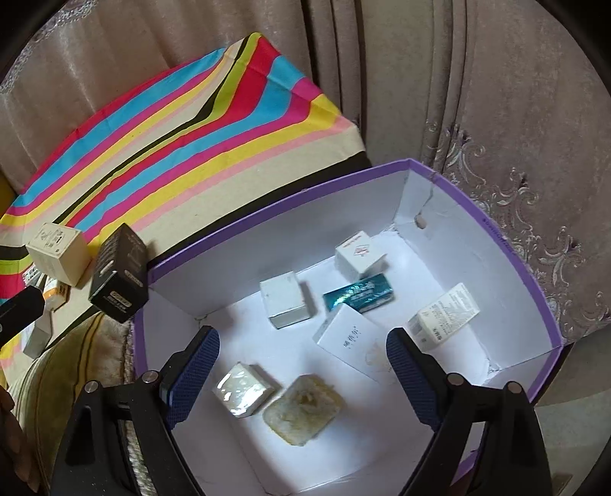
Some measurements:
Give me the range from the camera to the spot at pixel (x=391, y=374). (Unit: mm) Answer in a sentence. From where the picture was taken, the spot at pixel (x=391, y=374) is about 209 mm away.
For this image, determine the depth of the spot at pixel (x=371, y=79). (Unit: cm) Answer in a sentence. From the lens, the spot at pixel (x=371, y=79) is about 50.5 cm away.
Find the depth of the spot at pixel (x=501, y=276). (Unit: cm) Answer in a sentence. The distance between the lens and the spot at pixel (x=501, y=276) is 16.1 cm.
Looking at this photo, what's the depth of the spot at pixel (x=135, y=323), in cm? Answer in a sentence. The z-distance from the camera to the spot at pixel (x=135, y=323) is 15.7 cm.
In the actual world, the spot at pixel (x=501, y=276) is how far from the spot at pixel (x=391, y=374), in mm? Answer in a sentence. Taking depth into account, the spot at pixel (x=501, y=276) and the spot at pixel (x=391, y=374) are 147 mm apart.
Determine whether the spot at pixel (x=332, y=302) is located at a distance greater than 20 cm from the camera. Yes.
